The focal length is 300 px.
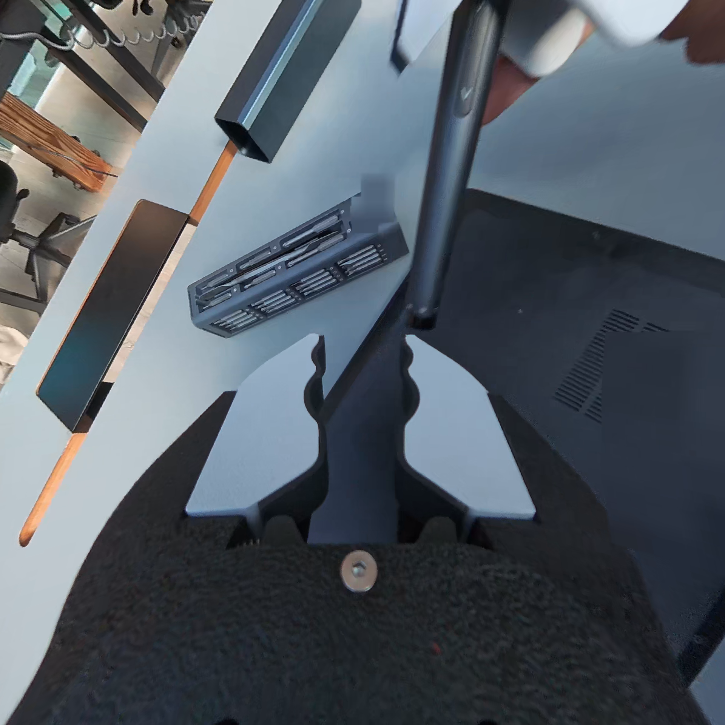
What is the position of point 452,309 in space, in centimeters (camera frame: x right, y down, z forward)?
(5.7, -3.3, 19.3)

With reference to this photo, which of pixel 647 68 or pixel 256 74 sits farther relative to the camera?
pixel 256 74

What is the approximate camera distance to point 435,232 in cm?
10.7

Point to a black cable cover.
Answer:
(113,309)

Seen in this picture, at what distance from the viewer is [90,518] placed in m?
0.278

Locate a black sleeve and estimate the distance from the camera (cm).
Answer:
(286, 75), 26.7 cm

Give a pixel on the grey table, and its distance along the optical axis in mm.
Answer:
(196, 354), 276 mm

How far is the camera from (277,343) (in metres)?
0.249

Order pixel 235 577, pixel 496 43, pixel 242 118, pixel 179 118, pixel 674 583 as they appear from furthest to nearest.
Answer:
pixel 179 118, pixel 242 118, pixel 674 583, pixel 496 43, pixel 235 577

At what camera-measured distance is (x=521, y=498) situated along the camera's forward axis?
6.4 centimetres

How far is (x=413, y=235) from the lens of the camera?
0.228 metres

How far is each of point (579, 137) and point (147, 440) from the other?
16.13 inches

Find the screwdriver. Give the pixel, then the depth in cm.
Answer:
(447,177), 10.0 cm

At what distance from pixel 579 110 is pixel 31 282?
9.104 ft

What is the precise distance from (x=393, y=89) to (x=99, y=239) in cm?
37.1

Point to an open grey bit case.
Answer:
[294,274]

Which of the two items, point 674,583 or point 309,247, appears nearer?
point 674,583

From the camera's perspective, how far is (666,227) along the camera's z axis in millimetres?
174

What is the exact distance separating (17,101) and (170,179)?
211.5cm

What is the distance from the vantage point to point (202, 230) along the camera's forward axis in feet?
1.009

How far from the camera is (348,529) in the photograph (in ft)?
0.611

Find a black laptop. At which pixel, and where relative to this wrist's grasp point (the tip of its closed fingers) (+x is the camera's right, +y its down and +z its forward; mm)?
[549,313], offset (107, -18, 30)

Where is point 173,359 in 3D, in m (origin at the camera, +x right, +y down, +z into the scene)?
(-0.177, -0.003, 0.285)
